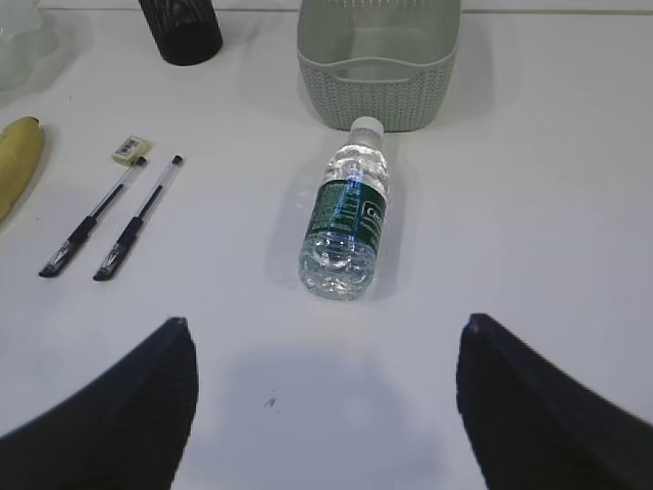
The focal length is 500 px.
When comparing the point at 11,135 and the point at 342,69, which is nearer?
the point at 342,69

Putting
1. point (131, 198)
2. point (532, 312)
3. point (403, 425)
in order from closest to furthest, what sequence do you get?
point (403, 425)
point (532, 312)
point (131, 198)

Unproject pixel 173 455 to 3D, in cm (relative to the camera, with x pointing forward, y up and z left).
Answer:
(10.5, -4.8, 3.2)

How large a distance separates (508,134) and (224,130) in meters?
0.294

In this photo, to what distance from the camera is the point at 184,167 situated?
1.685 feet

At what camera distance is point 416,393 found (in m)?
0.365

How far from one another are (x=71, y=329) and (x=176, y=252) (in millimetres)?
103

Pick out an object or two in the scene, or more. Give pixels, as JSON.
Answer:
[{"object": "water bottle", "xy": [349, 221]}]

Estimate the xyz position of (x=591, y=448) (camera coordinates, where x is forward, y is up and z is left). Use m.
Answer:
(0.067, -0.030, -0.035)

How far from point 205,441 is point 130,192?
25.9 centimetres

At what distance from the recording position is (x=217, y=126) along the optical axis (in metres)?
0.546

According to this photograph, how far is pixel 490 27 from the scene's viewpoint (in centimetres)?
60.3

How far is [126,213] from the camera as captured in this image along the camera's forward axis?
48.6 cm

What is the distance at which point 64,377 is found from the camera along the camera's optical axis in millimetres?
395

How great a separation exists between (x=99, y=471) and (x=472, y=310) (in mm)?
358

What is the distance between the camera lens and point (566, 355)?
37.0 cm

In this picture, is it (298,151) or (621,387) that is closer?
(621,387)

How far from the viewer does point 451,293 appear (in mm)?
407
